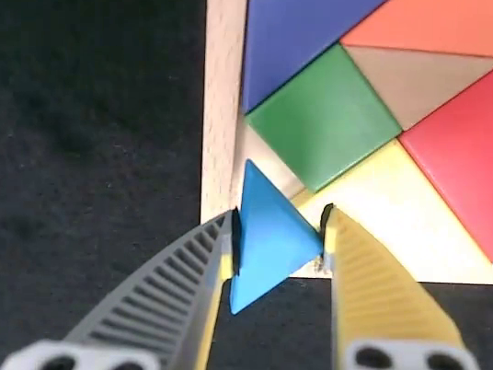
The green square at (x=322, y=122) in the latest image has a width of 1.4 inches.
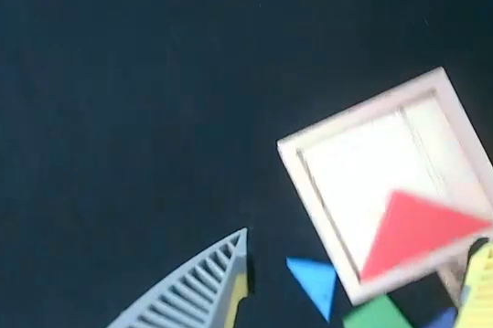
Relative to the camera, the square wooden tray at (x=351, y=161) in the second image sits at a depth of 11.2 inches.
